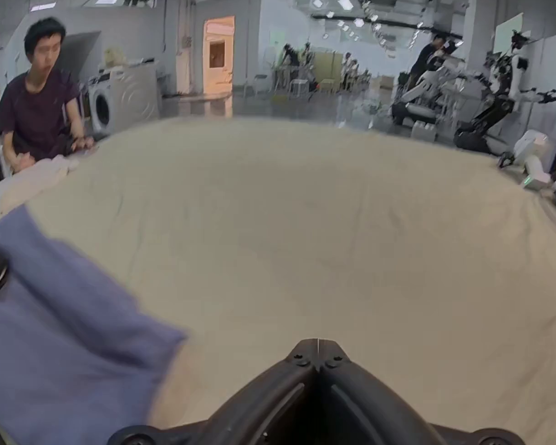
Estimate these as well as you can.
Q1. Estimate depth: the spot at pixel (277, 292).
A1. Maybe 26.5 centimetres.

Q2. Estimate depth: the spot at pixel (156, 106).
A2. Maybe 242.0 centimetres.

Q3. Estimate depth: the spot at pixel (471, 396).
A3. Maybe 14.4 centimetres.

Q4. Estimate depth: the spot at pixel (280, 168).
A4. Maybe 54.8 centimetres.

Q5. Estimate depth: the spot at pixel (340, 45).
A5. Maybe 551.2 centimetres.

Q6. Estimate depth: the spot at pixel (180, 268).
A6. Maybe 29.6 centimetres.

